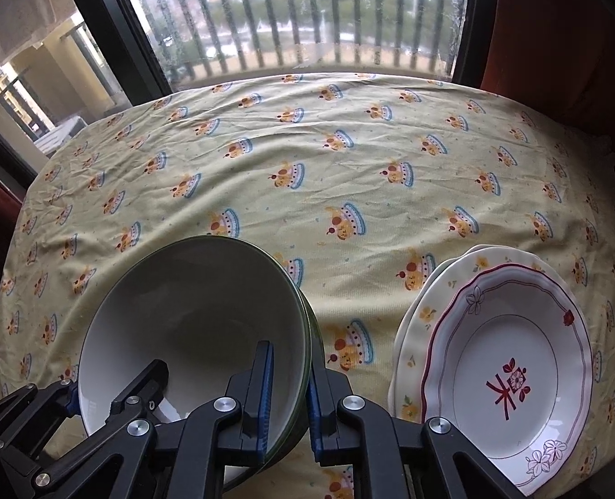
Q: Between the point at <120, 111> and the point at <344, 152>, which is at greater depth? Reply in plain English.
A: When the point at <120, 111> and the point at <344, 152> are compared by camera distance, the farther is the point at <120, 111>.
Q: I need to know which of the point at <333, 409> and the point at <143, 193> is farther from the camera. Reply in plain English.
A: Between the point at <333, 409> and the point at <143, 193>, the one lying at greater depth is the point at <143, 193>.
Q: At what distance from the camera does the point at <460, 425> appear? A rough figure will do. Reply in plain English.
A: From the lens, the point at <460, 425> is about 147mm away.
Q: Give an estimate of the distance between the point at <143, 193> and the point at <146, 266>. A rough figure will do. Reply in plain English.
A: The real-world distance between the point at <143, 193> and the point at <146, 266> is approximately 222mm.
Q: I'd like the distance from the camera to the point at <446, 393>. A rough figure will do. Reply in plain English.
A: The point at <446, 393> is at a depth of 150mm.
Q: distance camera the point at <146, 266>
A rough figure will do. Reply in plain English.
A: Measured from the camera, the point at <146, 266> is 133mm away.
Q: Calculate the distance from the point at <446, 393> to the point at <460, 425>. A rough figure will do. Reply in plain English.
A: Going straight from the point at <446, 393> to the point at <460, 425> covers 33mm.
